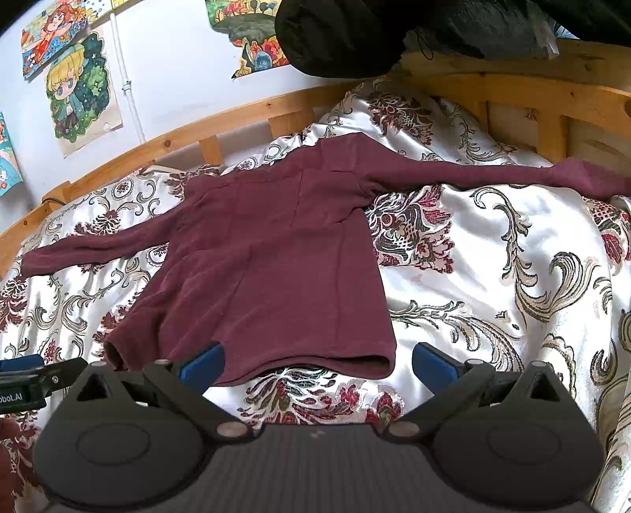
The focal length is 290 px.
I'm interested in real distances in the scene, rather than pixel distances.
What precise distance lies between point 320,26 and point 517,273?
49.4 centimetres

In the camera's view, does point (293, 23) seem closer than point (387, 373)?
No

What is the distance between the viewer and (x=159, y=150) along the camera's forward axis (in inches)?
25.66

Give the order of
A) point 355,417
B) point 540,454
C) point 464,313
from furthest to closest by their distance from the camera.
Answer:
point 464,313 > point 355,417 > point 540,454

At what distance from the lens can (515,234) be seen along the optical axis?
23.4cm

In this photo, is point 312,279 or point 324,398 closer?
point 324,398

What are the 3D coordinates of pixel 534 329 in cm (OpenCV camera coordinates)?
(16.5, 4.1, 17.8)

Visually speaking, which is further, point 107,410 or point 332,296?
point 332,296

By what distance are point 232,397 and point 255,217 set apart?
1.088 feet

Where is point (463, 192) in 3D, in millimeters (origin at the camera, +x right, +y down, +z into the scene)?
(160, -93, 290)

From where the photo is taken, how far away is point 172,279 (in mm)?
374

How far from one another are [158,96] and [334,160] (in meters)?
0.578

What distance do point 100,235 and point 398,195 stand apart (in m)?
0.584

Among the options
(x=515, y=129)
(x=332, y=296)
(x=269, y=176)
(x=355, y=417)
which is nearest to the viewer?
(x=355, y=417)

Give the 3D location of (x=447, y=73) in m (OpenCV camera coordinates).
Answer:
(0.269, -0.427, 0.466)

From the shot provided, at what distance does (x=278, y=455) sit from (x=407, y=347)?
18.5cm

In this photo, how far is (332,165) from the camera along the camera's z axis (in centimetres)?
49.4

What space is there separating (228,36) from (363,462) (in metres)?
0.901

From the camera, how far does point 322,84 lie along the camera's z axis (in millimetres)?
691

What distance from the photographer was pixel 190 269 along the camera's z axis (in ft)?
1.257

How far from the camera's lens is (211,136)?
668mm

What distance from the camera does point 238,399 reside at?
21.5 centimetres

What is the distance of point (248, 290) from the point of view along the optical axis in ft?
1.038
